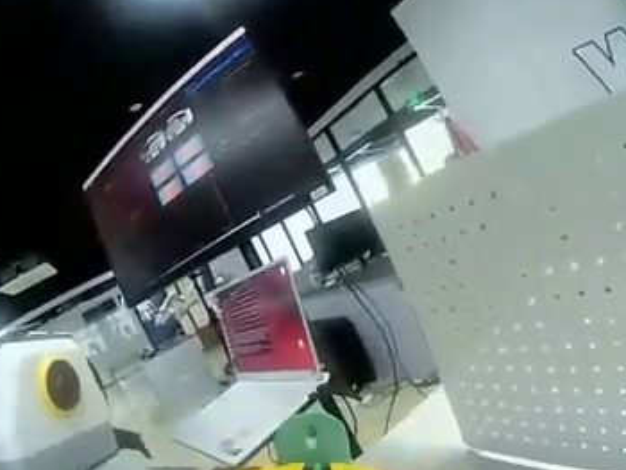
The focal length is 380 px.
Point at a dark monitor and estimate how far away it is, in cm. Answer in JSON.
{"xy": [346, 240], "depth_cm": 310.8}
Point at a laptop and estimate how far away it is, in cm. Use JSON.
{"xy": [258, 308], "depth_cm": 82.4}
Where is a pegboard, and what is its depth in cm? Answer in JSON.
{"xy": [564, 322], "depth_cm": 28.4}
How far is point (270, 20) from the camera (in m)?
2.26
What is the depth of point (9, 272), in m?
4.26
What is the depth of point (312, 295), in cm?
308.6
